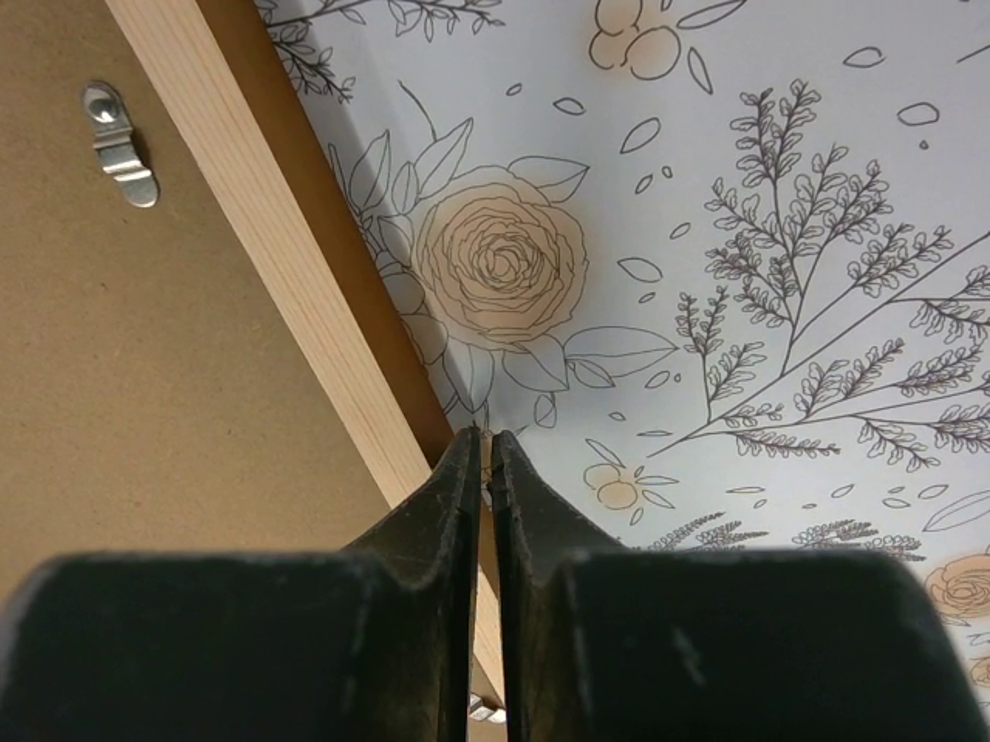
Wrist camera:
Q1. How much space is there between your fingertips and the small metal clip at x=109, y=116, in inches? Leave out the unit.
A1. 4.1

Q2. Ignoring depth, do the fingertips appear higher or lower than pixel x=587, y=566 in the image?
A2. higher

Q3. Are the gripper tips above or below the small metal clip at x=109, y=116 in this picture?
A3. below

